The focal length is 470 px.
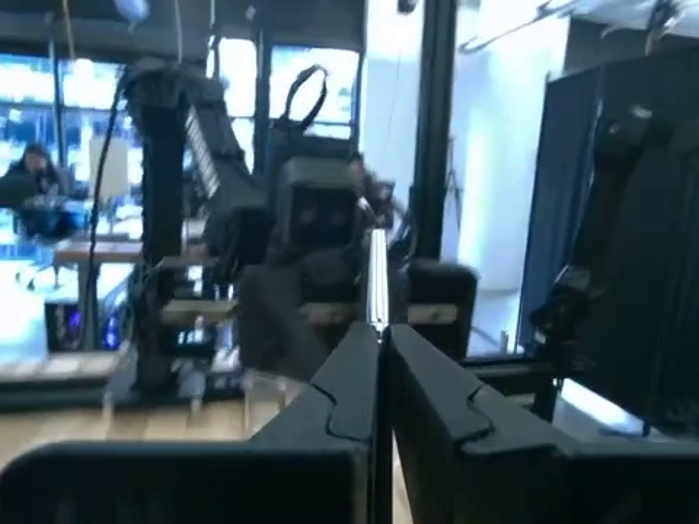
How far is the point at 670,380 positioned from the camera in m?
2.10

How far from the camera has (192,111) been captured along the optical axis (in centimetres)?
46.1

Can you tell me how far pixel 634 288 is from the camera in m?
2.24

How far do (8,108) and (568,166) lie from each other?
4.15 m

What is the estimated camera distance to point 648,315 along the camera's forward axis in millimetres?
2179

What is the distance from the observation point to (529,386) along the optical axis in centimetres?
73.2

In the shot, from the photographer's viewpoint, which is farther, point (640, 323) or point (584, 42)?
point (584, 42)

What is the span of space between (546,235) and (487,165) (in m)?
1.09

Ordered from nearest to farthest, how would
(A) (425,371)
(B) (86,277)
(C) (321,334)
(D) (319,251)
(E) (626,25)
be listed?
(A) (425,371)
(C) (321,334)
(D) (319,251)
(B) (86,277)
(E) (626,25)

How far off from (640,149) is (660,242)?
1817mm

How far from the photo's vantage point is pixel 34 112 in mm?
3734

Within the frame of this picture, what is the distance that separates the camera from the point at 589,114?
7.914 ft

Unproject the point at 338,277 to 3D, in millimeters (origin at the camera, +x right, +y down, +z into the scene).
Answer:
(-6, 8, 257)

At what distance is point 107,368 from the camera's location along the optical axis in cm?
68.6

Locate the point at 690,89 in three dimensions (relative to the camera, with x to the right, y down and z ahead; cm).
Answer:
(139.5, -70.5, 194.0)

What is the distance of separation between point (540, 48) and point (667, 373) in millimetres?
2484

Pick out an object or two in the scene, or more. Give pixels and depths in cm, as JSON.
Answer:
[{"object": "thin silver-shafted makeup brush", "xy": [376, 284], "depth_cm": 11.6}]

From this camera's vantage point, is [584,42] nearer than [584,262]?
No
